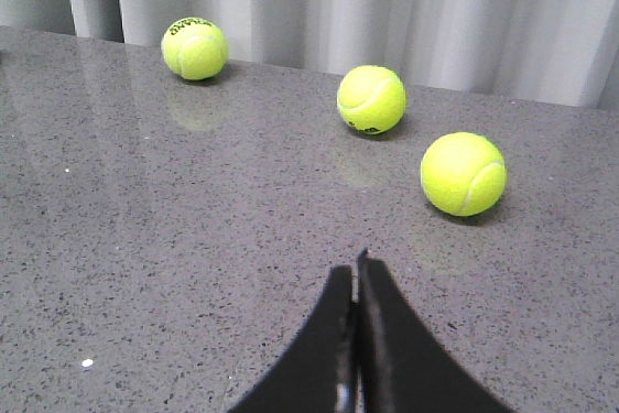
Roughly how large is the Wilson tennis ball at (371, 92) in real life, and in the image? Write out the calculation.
Physical size ≈ 6.5 cm
Edges: (371, 65), (371, 133)
Size in pixels = 133 - 65 = 68 px
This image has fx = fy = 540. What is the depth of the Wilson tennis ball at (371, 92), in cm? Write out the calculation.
Depth = focal length * physical size / size in pixels = 540 * 6.5 / 68 = 51.6 cm
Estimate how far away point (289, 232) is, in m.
0.40
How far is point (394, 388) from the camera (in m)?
0.07
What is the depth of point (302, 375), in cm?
7.3
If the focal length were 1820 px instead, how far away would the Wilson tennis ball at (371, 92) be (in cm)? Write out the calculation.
Depth = focal length * physical size / size in pixels = 1820 * 6.5 / 68 = 174.0 cm
